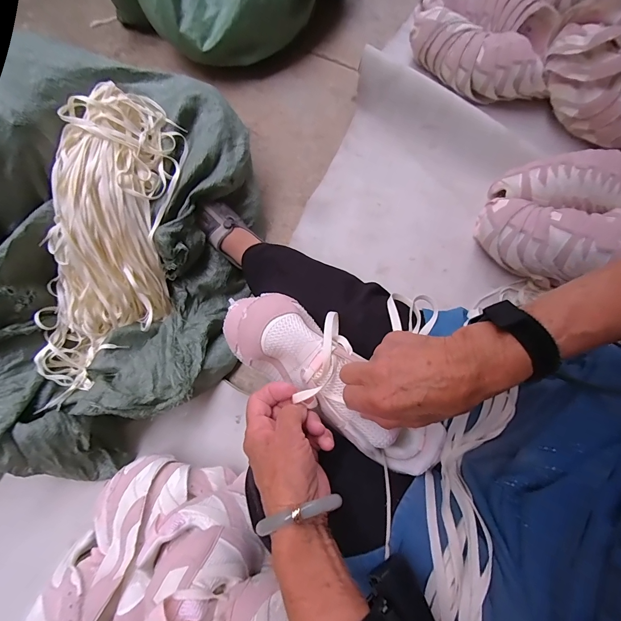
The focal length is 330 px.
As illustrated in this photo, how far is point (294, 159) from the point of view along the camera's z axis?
2.916 ft

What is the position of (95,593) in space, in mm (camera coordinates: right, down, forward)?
(-281, 372, 452)

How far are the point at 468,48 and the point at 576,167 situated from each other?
46.3 cm

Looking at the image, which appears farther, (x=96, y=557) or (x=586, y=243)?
(x=586, y=243)

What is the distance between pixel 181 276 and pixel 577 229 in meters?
0.784

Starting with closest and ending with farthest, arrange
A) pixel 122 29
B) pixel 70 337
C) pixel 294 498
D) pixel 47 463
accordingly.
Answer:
pixel 294 498 < pixel 47 463 < pixel 70 337 < pixel 122 29

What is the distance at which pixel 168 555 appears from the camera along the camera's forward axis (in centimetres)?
40.3

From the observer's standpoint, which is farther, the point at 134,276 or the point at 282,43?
the point at 282,43

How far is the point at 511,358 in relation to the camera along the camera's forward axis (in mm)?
234

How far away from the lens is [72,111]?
560mm

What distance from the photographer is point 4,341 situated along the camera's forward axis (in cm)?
58.2

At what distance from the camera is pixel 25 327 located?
0.598m

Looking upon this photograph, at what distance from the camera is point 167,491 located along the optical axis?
0.525 m

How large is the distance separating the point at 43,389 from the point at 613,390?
2.705 feet

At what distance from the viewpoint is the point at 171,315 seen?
2.212ft

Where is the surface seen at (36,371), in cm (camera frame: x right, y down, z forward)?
(-48.7, 10.8, 61.0)

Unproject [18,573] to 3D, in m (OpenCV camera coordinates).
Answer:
(-0.537, 0.483, 0.638)

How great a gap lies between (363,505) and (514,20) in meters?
1.291

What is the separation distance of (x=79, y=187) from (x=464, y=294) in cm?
78.3

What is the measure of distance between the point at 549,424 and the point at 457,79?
3.233ft

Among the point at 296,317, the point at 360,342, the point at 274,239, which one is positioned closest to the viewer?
the point at 296,317

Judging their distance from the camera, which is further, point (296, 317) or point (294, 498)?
point (296, 317)

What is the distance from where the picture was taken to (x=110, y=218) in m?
0.570
